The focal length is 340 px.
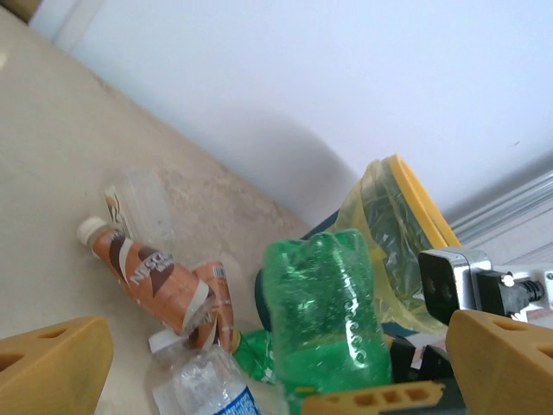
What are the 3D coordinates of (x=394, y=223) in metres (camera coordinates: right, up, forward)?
(0.151, -0.022, 0.417)

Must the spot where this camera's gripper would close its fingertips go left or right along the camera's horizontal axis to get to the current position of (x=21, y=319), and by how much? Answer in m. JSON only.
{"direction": "left", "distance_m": 0.221}

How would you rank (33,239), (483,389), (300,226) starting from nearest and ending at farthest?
(483,389)
(33,239)
(300,226)

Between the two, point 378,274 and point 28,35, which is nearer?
point 378,274

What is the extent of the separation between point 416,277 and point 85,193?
0.420 m

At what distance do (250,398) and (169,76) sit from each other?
1.782ft

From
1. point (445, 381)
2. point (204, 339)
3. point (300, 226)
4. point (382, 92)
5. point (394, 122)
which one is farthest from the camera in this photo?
point (300, 226)

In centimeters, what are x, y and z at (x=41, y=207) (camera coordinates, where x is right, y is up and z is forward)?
(-25.2, -0.3, 36.3)

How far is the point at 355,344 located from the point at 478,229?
2.880 ft

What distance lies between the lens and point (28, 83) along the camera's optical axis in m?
0.447

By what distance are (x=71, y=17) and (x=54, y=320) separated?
0.476m

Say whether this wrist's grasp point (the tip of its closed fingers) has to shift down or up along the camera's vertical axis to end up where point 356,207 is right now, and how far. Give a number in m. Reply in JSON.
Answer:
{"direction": "up", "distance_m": 0.031}

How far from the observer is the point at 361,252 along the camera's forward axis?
0.616 ft

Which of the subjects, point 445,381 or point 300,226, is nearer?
point 445,381

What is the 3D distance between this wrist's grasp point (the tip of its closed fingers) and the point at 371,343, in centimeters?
9.6

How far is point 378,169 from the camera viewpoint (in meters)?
0.486

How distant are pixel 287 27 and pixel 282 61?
0.060m

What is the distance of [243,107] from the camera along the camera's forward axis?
2.223 ft

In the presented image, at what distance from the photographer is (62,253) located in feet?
1.158

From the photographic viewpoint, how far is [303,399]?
16.3cm

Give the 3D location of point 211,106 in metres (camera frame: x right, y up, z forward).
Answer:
(-0.122, 0.196, 0.668)

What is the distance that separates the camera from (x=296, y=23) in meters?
0.580

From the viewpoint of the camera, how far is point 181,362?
13.72 inches

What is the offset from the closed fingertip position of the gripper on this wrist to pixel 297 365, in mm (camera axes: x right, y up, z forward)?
(11, -45, 72)

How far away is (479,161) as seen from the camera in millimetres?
848

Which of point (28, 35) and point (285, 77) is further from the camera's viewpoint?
point (285, 77)

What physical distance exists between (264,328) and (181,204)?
0.242 meters
